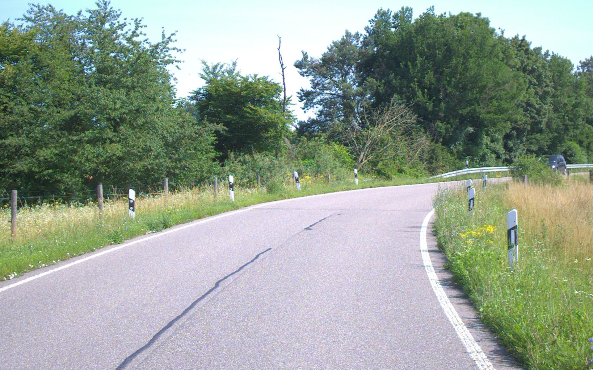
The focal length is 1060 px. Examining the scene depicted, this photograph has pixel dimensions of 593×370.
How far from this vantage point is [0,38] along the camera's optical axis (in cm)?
4985

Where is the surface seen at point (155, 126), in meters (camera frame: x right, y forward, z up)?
(-6.77, 51.42, 2.64)

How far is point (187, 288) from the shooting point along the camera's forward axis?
42.6ft

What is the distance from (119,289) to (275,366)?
214 inches

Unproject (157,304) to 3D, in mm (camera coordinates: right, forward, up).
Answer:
(-1505, 11569, -1341)

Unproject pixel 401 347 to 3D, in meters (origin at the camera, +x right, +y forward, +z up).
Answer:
(0.90, 8.91, -1.39)

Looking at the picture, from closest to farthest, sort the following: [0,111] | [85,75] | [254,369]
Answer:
[254,369] < [0,111] < [85,75]

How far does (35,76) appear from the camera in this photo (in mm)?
49383

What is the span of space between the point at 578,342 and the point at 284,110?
170ft

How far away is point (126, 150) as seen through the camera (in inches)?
1947

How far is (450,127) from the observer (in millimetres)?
75086

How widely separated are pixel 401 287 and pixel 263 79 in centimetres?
4694

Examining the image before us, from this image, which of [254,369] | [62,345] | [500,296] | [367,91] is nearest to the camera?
[254,369]

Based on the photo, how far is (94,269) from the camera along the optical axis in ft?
51.5

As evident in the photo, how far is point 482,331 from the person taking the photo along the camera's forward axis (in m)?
9.83

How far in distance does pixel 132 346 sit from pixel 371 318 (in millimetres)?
2732

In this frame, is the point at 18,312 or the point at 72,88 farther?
the point at 72,88

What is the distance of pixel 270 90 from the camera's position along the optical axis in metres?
59.2

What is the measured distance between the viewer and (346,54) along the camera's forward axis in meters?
79.9

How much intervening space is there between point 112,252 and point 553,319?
36.1 ft

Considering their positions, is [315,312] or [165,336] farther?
[315,312]

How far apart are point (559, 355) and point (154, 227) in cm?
1595

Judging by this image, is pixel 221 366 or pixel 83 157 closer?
pixel 221 366
